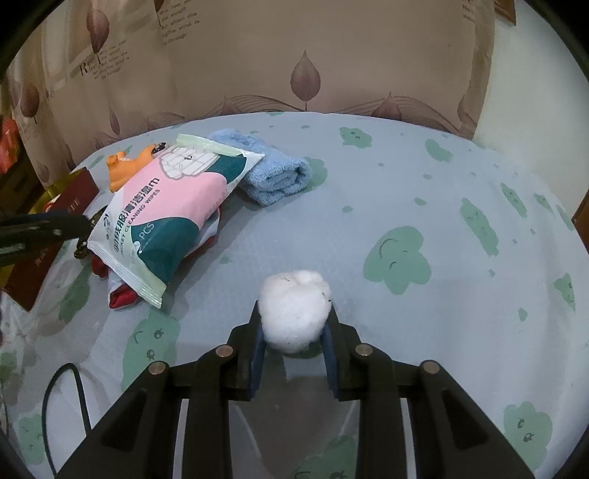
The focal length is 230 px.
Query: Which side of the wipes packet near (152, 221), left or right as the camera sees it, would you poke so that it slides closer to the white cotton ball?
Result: left
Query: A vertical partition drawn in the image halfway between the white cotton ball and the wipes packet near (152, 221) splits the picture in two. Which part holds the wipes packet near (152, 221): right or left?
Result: left
